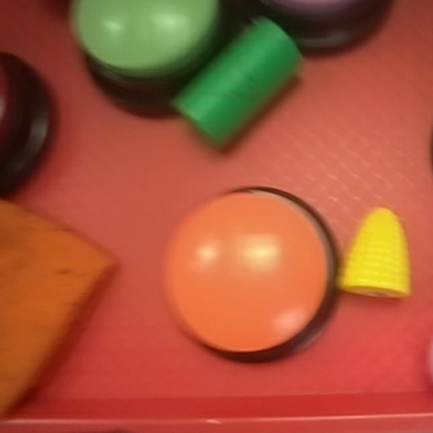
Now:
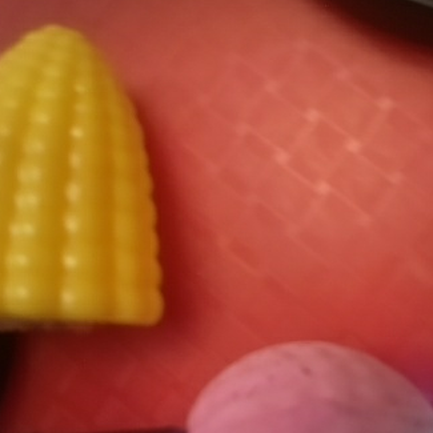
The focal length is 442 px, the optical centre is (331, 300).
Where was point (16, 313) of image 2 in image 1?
[393, 291]
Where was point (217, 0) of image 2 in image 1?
[419, 199]
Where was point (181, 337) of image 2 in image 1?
[400, 305]
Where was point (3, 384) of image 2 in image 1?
[335, 316]
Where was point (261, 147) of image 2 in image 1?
[430, 248]
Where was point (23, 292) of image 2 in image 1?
[396, 286]
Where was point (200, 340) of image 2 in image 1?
[406, 306]
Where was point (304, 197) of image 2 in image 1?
out of view
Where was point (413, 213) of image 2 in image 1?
out of view
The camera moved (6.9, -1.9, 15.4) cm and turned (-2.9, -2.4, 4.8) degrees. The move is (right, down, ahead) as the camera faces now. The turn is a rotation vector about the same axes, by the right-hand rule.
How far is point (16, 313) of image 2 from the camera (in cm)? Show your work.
In image 1: (393, 291)
Lens distortion: too large to triangulate
Depth ≈ 4.5 cm
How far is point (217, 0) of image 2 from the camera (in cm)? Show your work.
In image 1: (419, 199)
Lens distortion: too large to triangulate
Depth ≈ 7.0 cm
